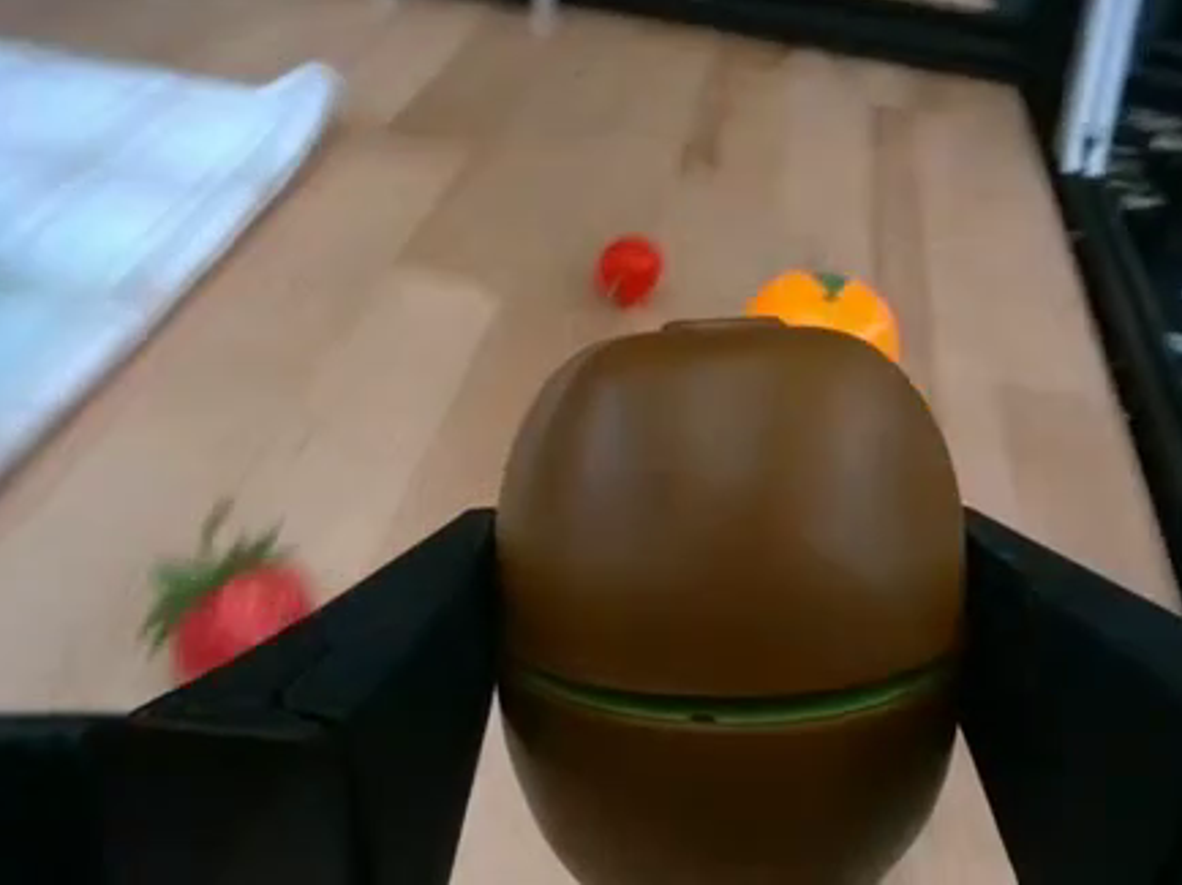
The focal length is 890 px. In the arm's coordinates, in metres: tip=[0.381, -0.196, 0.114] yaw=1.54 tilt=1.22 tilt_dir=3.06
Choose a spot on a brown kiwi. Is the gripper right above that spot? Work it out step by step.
Brown kiwi: pixel (733, 589)
Going straight down, the gripper lands at: (716, 558)
Gap right in the picture ≈ -0.004 m
Gap up in the picture ≈ -0.022 m
Picture right, in the arm's axes = (cos(yaw), sin(yaw)) = (cos(1.54), sin(1.54)) = (0.031, 1.000)
Picture up, in the arm's axes = (-sin(yaw), cos(yaw)) = (-1.000, 0.031)
Move = gap right · picture right + gap up · picture up = -0.004 · (0.031, 1.000) + (-0.022) · (-1.000, 0.031) = (0.022, -0.005) m
New position = tip + move = (0.381, -0.196) + (0.022, -0.005) = (0.403, -0.201) m
Length of the move = √(0.022² + (-0.005)²) = 0.023 m
Lined up (within 0.02 m)? 0.023 ≥ 0.02, so no
